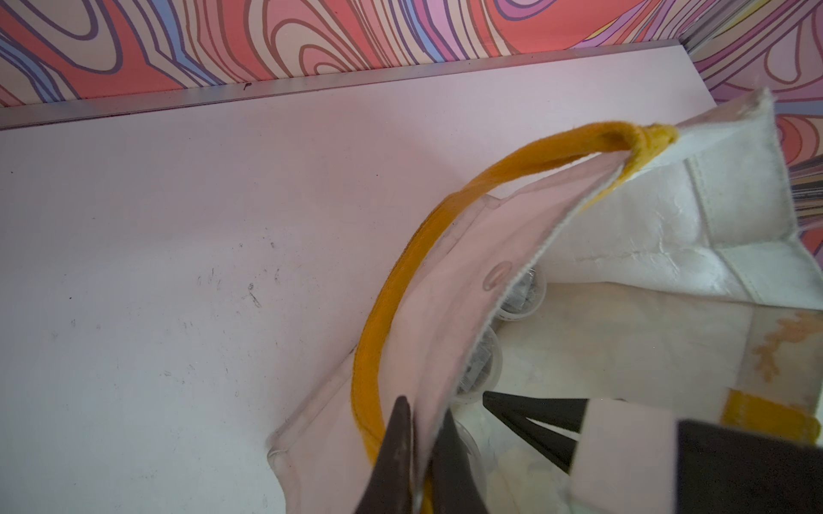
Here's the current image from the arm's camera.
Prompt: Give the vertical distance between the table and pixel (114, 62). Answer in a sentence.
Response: Relative to the table, the height of pixel (114, 62) is 2.1 cm.

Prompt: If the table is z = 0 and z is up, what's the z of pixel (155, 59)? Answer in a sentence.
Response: Relative to the table, the height of pixel (155, 59) is 2.1 cm.

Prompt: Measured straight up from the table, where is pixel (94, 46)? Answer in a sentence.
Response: Measured up from the table, pixel (94, 46) is at 3.8 cm.

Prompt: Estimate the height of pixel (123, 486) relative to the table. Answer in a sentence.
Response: Pixel (123, 486) is 0.0 cm above the table.

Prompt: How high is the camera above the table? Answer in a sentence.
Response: The lens's height over the table is 30.8 cm.

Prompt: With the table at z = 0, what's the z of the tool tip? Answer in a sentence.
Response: The tool tip's height over the table is 20.4 cm.

